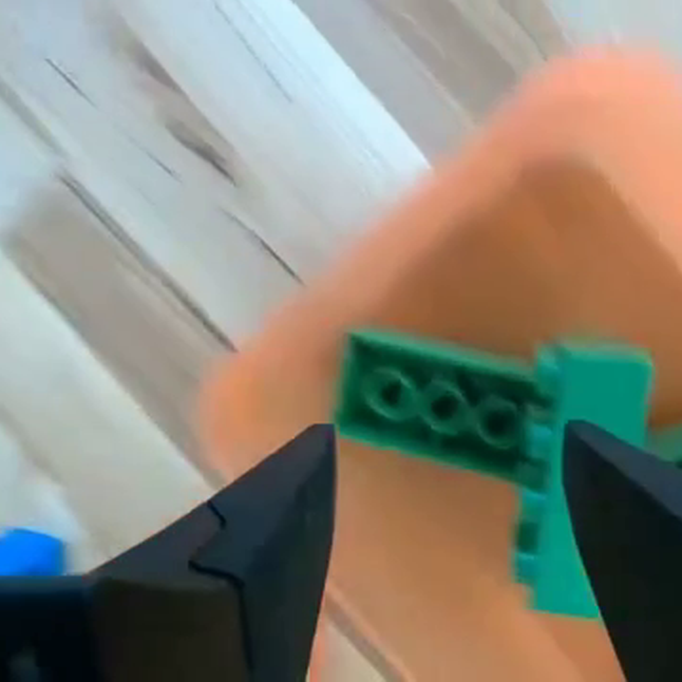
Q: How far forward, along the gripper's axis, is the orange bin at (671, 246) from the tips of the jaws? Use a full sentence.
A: Ignoring sideways offset, the orange bin at (671, 246) is ahead of the fingertips along the gripper's axis by 85 mm.
